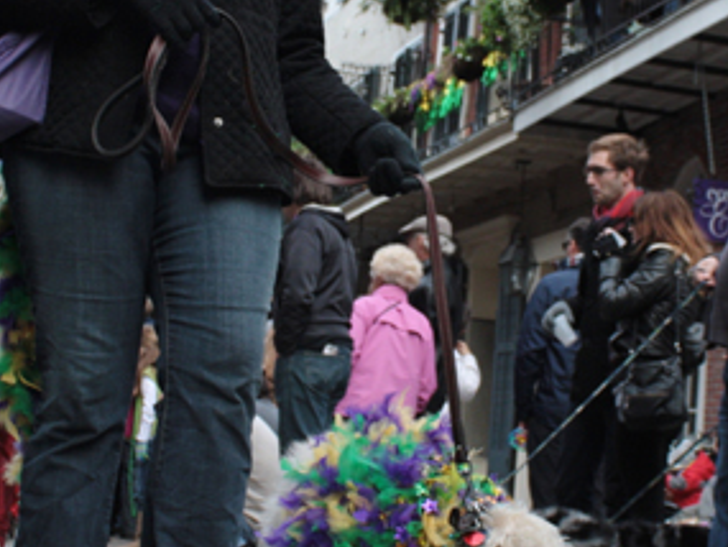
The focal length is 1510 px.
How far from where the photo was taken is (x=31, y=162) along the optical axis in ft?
10.3

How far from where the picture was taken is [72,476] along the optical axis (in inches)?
122

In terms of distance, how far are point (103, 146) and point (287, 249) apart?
538cm

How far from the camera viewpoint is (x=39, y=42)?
3.14 metres

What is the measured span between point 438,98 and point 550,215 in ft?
8.44

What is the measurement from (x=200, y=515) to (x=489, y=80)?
16624 mm

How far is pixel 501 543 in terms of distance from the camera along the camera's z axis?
11.0 ft

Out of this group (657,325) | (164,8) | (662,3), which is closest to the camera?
(164,8)

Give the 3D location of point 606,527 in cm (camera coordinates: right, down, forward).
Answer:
(102, 107, 638)

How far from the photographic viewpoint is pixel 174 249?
10.4 ft

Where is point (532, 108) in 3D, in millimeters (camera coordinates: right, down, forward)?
(1938, -1893, 17237)

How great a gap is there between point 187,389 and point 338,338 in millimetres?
5322

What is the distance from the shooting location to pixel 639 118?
16.9 metres

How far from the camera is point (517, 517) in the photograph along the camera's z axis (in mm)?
3419

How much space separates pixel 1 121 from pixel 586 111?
14.4 m

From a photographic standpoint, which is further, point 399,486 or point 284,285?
point 284,285

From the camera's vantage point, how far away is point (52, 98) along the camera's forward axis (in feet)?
10.2

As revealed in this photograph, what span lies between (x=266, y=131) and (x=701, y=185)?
8.31 metres

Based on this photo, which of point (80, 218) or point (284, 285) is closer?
point (80, 218)

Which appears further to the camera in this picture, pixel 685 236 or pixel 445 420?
pixel 685 236

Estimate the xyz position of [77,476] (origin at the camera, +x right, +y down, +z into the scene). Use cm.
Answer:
(-58, 41, 309)

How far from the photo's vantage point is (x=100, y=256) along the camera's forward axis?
10.2ft

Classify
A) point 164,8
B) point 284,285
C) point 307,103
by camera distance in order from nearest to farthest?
point 164,8 → point 307,103 → point 284,285
